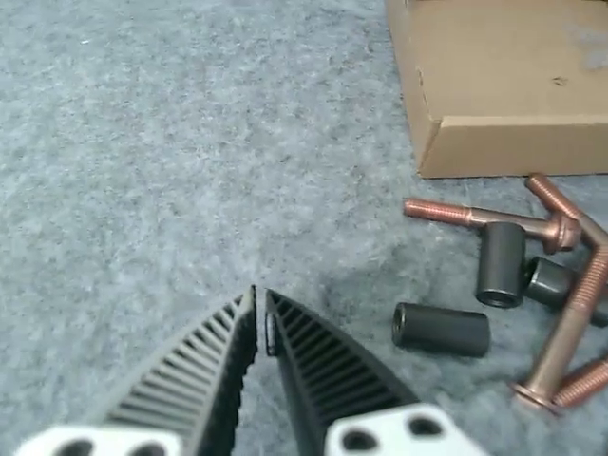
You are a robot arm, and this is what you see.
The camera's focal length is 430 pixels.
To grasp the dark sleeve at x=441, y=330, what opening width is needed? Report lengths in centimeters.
Just about 1.6 cm.

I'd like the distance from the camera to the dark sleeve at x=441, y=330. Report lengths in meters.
Estimated at 0.157 m.

